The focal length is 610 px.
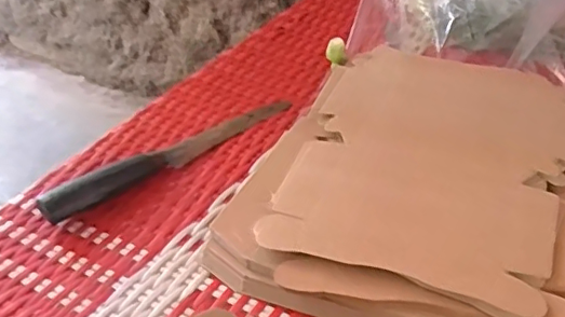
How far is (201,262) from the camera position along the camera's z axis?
1.489 ft

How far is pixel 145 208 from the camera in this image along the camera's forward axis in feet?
1.627

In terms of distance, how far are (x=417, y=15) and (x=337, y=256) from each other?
378 mm

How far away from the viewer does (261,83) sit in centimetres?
65.5

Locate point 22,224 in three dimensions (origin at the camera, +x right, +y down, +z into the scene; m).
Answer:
(-0.202, 0.052, 0.491)

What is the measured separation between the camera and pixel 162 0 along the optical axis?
1796mm

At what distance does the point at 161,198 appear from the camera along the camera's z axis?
507 mm

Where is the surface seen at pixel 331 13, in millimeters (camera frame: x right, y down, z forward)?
(63, -187, 791)

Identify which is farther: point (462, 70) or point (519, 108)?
point (462, 70)

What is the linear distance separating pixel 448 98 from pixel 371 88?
0.075 meters

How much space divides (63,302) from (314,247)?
0.178 meters

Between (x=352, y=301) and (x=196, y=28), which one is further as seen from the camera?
(x=196, y=28)

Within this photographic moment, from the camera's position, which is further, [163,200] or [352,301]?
[163,200]

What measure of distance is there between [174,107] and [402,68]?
0.764 feet

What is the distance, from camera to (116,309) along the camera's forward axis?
42.2 centimetres

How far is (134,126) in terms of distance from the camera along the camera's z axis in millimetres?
591

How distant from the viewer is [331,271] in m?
0.409

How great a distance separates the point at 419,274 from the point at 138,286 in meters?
0.198

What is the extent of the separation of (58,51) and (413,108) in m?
1.885

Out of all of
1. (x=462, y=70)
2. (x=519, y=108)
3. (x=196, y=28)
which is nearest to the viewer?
(x=519, y=108)

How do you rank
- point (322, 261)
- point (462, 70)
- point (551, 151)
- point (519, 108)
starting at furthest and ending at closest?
point (462, 70)
point (519, 108)
point (551, 151)
point (322, 261)

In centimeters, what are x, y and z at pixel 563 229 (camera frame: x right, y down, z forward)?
(20.0, 5.0, 41.7)

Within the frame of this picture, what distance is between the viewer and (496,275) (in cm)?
38.9
